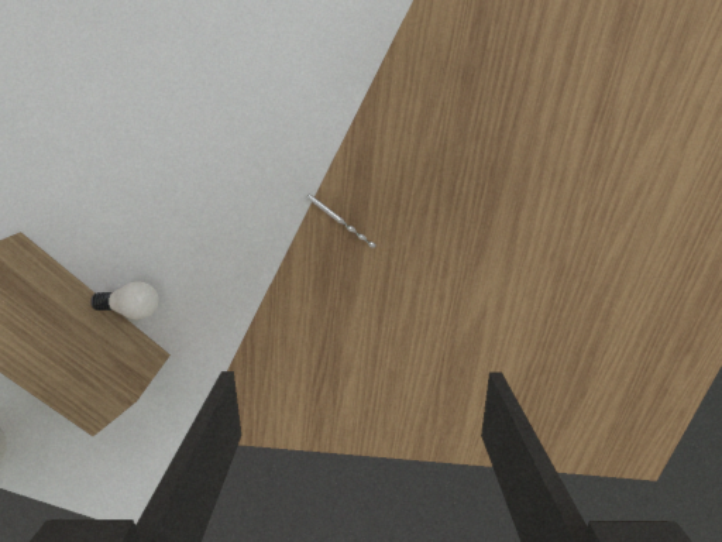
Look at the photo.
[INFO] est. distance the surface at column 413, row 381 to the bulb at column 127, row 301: 23.3 centimeters
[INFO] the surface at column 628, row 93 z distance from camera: 26.5 centimeters
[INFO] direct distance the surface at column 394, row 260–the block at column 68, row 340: 23.1 centimeters
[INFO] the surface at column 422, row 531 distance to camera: 135.7 centimeters
